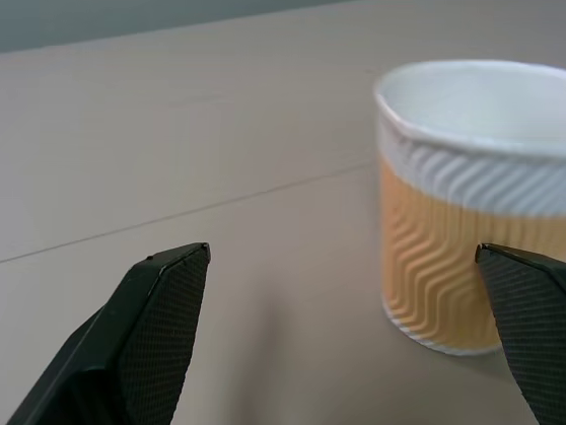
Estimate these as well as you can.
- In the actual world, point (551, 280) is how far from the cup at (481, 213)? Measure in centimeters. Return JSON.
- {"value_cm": 3}
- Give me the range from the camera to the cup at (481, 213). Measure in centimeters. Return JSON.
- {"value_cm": 10}
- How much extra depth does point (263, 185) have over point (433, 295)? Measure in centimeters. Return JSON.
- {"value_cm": 12}
